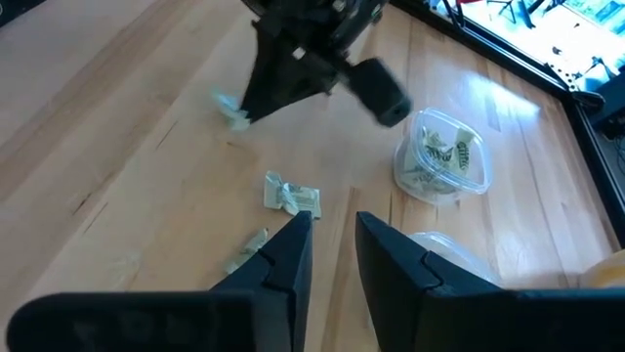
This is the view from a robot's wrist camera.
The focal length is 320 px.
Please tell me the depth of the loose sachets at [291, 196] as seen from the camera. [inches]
The loose sachets at [291, 196] sits about 10.5 inches away.

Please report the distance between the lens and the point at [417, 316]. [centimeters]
6.1 centimeters.

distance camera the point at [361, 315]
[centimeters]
That's 24.4 centimeters.

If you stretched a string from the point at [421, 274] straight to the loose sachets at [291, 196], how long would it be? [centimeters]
About 20.7 centimeters, straight-line.

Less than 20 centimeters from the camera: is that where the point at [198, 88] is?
No.

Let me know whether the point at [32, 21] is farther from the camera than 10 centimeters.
Yes.

